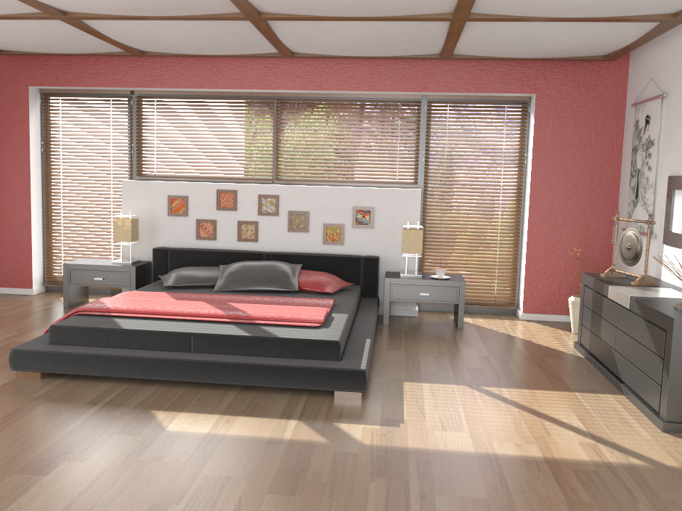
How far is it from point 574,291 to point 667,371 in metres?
2.69

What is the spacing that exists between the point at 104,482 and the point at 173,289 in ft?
9.39

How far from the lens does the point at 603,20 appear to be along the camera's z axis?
424 centimetres

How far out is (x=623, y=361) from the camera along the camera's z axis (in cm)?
410

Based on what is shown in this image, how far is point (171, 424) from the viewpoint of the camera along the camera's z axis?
3302 mm

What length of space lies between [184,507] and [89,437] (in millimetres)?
871

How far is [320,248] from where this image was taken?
242 inches

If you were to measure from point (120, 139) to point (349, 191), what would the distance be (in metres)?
2.42

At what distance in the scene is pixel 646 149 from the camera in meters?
5.29

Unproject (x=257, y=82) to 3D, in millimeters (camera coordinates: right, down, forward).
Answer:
(-798, -1654, 6113)

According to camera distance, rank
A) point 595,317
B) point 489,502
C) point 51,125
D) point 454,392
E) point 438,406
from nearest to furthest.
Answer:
point 489,502
point 438,406
point 454,392
point 595,317
point 51,125

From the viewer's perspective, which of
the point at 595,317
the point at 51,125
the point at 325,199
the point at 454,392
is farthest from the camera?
the point at 51,125

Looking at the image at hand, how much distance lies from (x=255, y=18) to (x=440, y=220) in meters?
2.75

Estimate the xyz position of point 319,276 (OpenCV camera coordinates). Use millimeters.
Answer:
(-187, 183, 5510)

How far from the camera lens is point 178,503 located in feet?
8.26

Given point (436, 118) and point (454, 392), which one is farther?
point (436, 118)

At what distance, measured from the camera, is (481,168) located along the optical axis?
625 centimetres

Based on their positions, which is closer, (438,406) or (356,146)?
(438,406)

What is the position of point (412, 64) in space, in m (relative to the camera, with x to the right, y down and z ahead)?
(0.66, -1.77, 5.97)

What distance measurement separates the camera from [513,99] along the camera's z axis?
19.9ft

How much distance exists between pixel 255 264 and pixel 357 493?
311 cm

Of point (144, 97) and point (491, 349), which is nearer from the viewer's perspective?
point (491, 349)

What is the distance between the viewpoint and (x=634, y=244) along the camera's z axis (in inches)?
181
